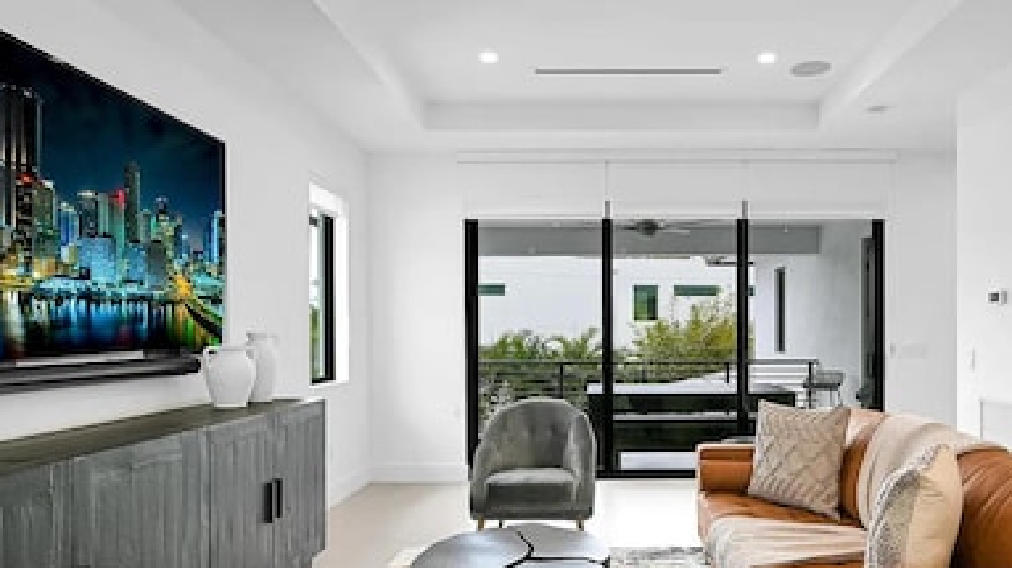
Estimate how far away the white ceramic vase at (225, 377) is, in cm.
386.3
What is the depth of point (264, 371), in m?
4.180
